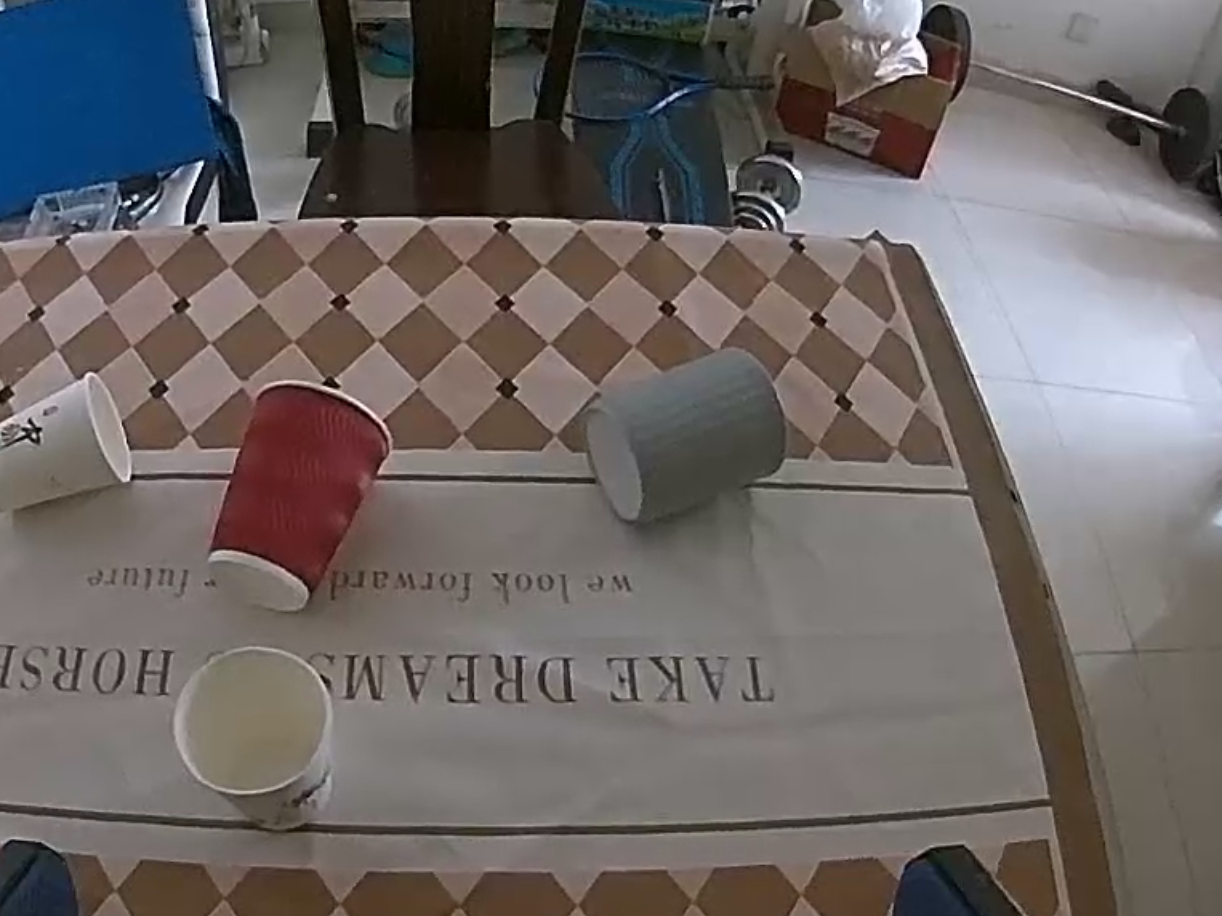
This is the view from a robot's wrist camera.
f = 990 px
If the photo were rotated 180 degrees, which side of the white paper cup @ (x=253, y=713) would the grey cup @ (x=681, y=439) be on, right or left? Answer: left
If the white paper cup @ (x=253, y=713) is nudged a bit to the right in the camera view, does the horizontal gap between it and the grey cup @ (x=681, y=439) shrink? Answer: yes
Hit the red cup @ (x=308, y=460) from its left side, as seen in the image: would it move toward the picture's middle? Answer: yes
If your eyes travel down the frame, which of the grey cup @ (x=681, y=439) or the white paper cup @ (x=253, y=713) is the final one they meet? Answer: the white paper cup
Which is safer from a crop that removes the top part of the photo, the white paper cup @ (x=253, y=713) or the red cup @ (x=308, y=460)? Answer: the white paper cup
